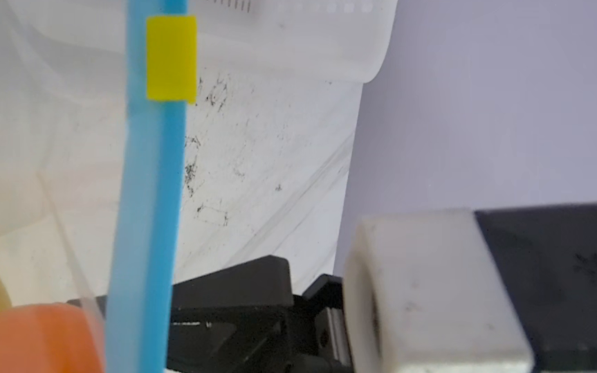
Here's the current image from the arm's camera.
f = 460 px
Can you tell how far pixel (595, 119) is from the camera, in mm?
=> ~643 mm
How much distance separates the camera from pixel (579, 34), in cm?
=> ~64.3 cm
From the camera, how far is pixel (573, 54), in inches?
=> ~25.5 in
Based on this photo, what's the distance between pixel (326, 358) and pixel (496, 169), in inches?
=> ~23.1 in
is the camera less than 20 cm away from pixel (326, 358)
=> yes
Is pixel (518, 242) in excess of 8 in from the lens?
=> no
